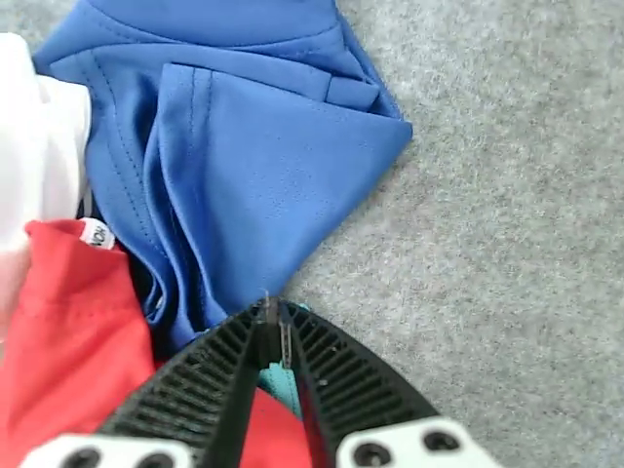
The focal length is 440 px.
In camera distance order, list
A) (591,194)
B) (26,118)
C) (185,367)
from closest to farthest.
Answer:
(185,367)
(26,118)
(591,194)

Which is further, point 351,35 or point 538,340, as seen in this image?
point 538,340

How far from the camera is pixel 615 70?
0.167 metres

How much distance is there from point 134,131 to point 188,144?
0.021m

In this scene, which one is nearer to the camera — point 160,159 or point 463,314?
point 160,159

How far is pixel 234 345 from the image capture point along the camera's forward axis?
4.13 inches

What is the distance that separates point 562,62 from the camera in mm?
167

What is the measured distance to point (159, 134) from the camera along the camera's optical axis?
156 mm

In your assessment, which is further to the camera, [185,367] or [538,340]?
[538,340]

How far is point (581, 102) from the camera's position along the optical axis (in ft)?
0.557

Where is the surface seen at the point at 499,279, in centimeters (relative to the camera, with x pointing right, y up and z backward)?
(8.1, -2.0, -18.3)

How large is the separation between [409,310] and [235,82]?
4.47 inches

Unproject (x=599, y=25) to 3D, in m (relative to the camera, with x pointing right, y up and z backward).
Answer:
(0.111, 0.076, -0.164)

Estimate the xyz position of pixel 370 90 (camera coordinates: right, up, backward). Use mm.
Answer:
(25, 50, -160)

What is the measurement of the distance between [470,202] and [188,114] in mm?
113

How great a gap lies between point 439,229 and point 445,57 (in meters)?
0.066

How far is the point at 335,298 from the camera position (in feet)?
0.608

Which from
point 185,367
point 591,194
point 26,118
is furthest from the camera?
point 591,194

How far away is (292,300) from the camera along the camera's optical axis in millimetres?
186

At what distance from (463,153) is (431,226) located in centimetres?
3.1

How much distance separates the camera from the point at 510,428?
195 mm

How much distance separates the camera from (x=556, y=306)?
0.185 meters

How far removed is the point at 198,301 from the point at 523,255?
0.131 m
